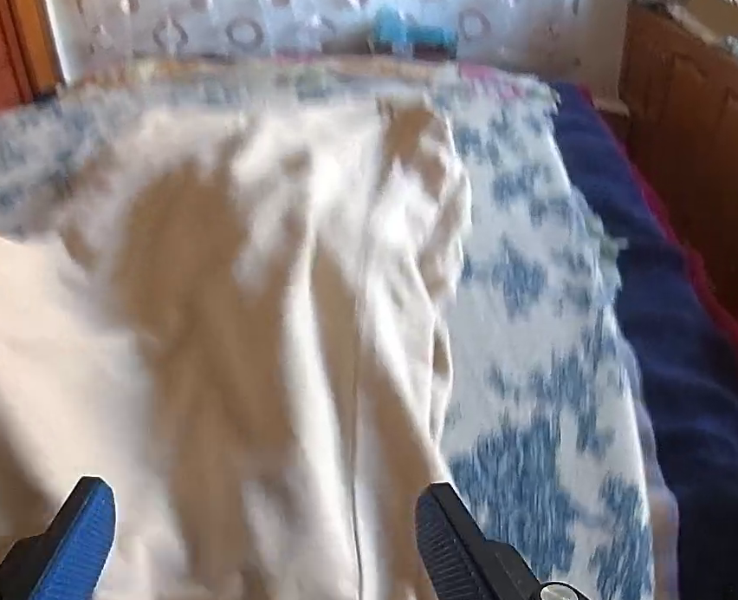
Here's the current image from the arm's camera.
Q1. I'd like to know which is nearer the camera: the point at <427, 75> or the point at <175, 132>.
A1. the point at <175, 132>

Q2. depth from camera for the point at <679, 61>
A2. 1.5 m

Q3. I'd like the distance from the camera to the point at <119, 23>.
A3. 1.9 m

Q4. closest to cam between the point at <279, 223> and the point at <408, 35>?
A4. the point at <279, 223>

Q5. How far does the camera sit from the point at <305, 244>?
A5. 0.2 m

